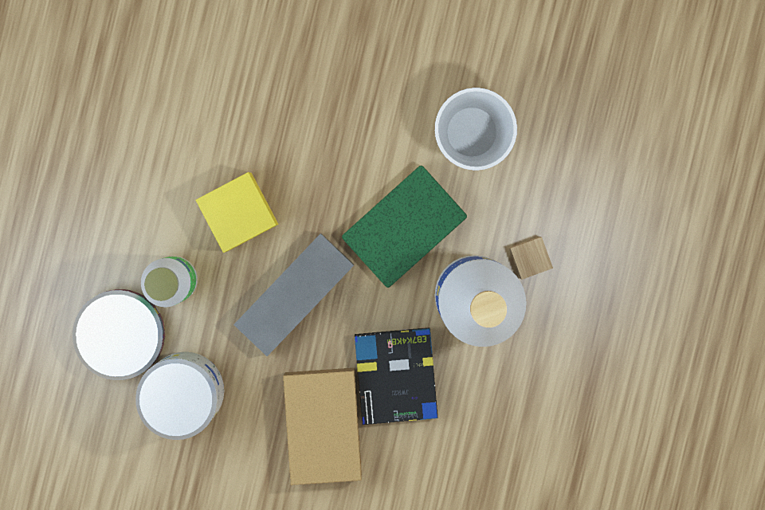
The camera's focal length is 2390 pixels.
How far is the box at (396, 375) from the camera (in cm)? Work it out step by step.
Physical span ≈ 8.6 cm
Edges: (392, 330), (400, 421)
Span in the image = √((400 − 392)² + (421 − 330)²) = 91 px
Distance from the camera = focal length × physical span ÷ span in the image = 2390 × 8.6 ÷ 91 = 225.9 cm
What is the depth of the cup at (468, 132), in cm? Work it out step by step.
Physical span ≈ 7.4 cm
Edges: (439, 147), (512, 110)
Span in the image = √((512 − 439)² + (147 − 110)²) = 82 px
Distance from the camera = focal length × physical span ÷ span in the image = 2390 × 7.4 ÷ 82 = 215.7 cm
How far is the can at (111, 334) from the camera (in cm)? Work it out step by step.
Physical span ≈ 8.6 cm
Edges: (72, 334), (164, 334)
Span in the image = 164 − 72 = 92 px
Distance from the camera = focal length × physical span ÷ span in the image = 2390 × 8.6 ÷ 92 = 223.4 cm
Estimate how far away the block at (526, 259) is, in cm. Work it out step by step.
Physical span ≈ 3.1 cm
Edges: (515, 263), (546, 252)
Span in the image = √((546 − 515)² + (263 − 252)²) = 33 px
Distance from the camera = focal length × physical span ÷ span in the image = 2390 × 3.1 ÷ 33 = 224.5 cm
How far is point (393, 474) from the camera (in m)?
2.280
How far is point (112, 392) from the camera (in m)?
2.278
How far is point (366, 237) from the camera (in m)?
2.248
